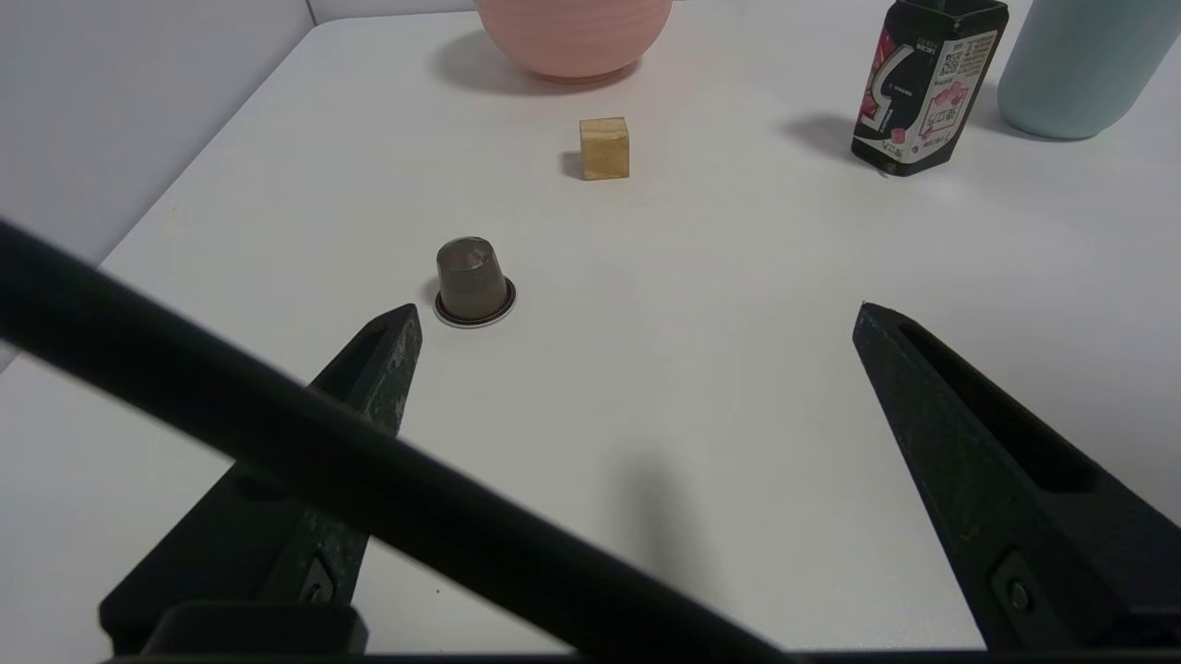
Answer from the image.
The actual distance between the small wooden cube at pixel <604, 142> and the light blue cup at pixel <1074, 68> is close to 25.1 cm.
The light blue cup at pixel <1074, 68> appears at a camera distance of 31.1 cm.
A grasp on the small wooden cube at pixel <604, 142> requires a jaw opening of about 2.5 cm.
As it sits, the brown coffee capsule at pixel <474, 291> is 2.8 cm tall.
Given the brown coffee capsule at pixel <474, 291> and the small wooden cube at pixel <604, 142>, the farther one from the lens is the small wooden cube.
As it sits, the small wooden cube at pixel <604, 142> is 2.6 cm tall.
